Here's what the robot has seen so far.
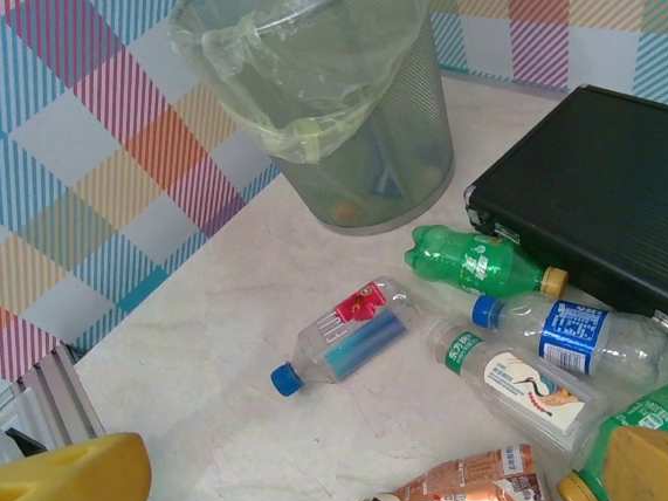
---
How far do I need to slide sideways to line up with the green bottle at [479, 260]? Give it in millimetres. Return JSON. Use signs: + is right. {"right_mm": 103}
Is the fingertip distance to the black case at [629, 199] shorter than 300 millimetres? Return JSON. {"answer": false}
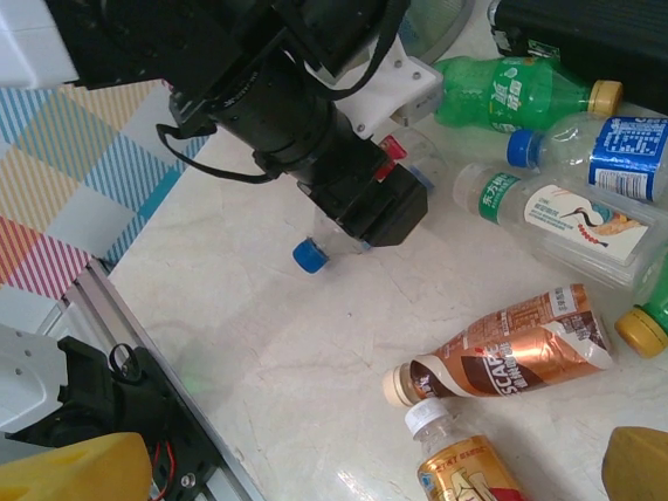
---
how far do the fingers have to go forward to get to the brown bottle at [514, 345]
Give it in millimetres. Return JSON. {"answer_mm": 179}
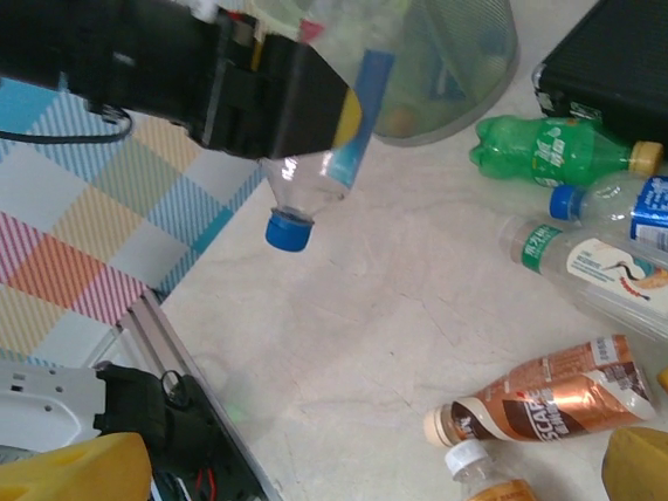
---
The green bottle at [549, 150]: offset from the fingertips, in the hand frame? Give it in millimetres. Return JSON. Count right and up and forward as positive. {"right_mm": 152, "up_mm": 1, "forward_mm": 334}
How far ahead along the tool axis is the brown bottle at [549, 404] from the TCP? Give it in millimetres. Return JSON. {"answer_mm": 170}
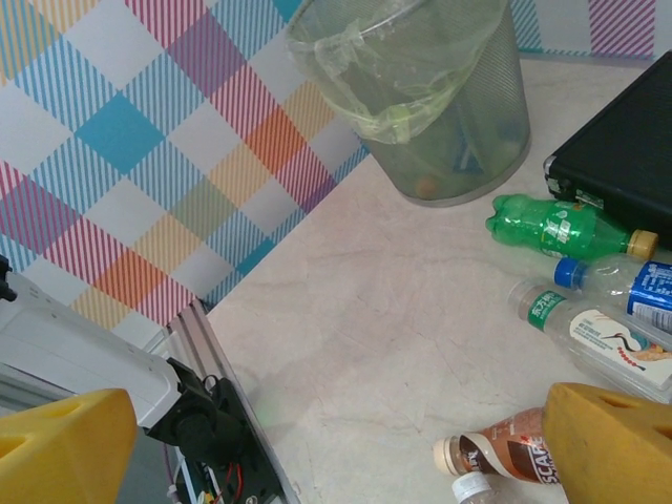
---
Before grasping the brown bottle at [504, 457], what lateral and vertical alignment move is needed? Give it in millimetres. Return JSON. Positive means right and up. {"right_mm": 141, "up_mm": -228}
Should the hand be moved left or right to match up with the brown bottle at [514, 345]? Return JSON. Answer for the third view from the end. {"answer": "right"}
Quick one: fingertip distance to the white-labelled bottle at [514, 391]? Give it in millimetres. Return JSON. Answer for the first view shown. {"answer_mm": 292}
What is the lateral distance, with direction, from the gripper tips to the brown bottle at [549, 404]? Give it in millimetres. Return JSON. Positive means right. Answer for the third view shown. {"right_mm": 118}
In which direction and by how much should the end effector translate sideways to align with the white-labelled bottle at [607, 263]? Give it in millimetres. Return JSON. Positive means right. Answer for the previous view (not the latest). {"right_mm": 166}
